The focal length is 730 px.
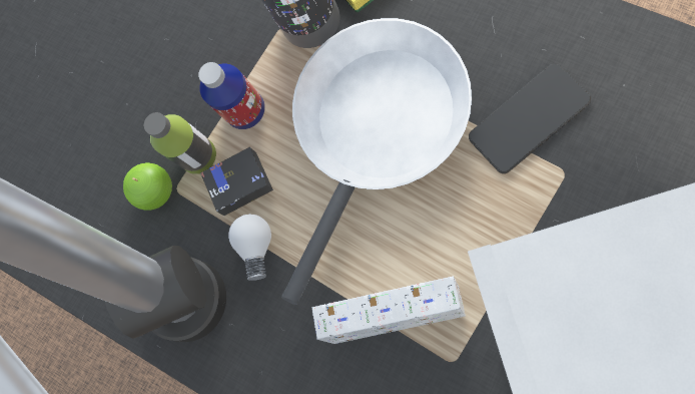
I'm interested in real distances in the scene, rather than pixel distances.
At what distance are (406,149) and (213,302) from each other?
325mm

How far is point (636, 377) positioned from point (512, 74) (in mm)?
771

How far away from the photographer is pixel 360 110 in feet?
3.314

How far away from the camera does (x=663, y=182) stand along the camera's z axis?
900mm

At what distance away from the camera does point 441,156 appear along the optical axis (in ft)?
3.074

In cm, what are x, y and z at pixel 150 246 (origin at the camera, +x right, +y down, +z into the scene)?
(-27.7, 6.9, 103.3)

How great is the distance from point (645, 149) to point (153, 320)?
64.6cm

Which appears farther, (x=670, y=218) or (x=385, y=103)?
(x=385, y=103)

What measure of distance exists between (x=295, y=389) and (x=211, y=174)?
0.311 meters

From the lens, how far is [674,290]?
0.846 ft

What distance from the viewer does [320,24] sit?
1.009 m

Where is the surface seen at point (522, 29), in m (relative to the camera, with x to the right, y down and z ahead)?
(0.238, -0.228, 0.993)

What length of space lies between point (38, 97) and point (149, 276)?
461 millimetres

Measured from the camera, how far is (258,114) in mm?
1032

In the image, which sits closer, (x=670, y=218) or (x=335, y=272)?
(x=670, y=218)

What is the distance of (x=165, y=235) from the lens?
3.385 feet

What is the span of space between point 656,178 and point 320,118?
44.8cm

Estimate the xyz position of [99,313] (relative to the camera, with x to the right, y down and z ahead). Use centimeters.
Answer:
(-34.6, 16.2, 102.4)

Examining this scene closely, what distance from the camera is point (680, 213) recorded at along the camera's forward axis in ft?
0.866

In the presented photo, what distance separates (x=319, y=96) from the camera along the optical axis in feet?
3.356
